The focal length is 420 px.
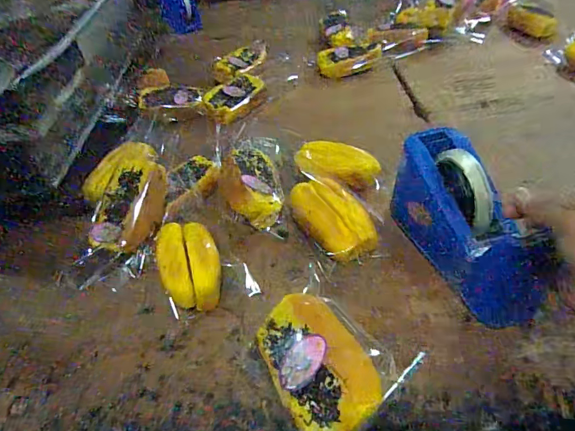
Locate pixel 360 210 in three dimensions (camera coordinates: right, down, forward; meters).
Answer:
(0.083, -0.005, 0.488)

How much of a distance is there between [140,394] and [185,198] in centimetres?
25.0

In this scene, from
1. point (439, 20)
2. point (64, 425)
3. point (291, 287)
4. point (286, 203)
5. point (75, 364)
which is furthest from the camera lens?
point (439, 20)

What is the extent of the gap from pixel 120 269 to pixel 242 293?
14.2cm

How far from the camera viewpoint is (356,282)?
0.456m

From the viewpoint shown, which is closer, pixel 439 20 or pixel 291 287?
pixel 291 287

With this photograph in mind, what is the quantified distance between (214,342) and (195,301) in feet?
0.159

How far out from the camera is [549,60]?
0.805 m

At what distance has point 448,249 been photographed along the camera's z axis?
0.436m

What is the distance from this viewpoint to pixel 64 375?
33.7cm

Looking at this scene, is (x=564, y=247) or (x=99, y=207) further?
(x=99, y=207)

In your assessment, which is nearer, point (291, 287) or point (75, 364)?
point (75, 364)

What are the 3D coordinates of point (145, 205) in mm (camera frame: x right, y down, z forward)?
(-175, -13, 510)

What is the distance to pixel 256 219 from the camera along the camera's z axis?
50.3cm

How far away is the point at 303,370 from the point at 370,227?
9.05 inches

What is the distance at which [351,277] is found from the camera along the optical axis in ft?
1.502

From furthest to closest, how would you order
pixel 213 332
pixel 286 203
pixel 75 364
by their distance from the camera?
1. pixel 286 203
2. pixel 213 332
3. pixel 75 364

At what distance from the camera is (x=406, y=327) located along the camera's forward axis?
1.406 feet

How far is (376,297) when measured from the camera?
1.470 feet

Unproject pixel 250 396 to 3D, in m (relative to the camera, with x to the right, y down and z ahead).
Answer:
(-0.033, 0.165, 0.380)

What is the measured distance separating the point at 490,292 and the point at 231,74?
1.986 feet

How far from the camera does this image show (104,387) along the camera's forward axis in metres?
0.343

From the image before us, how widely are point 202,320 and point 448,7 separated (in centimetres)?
79.0
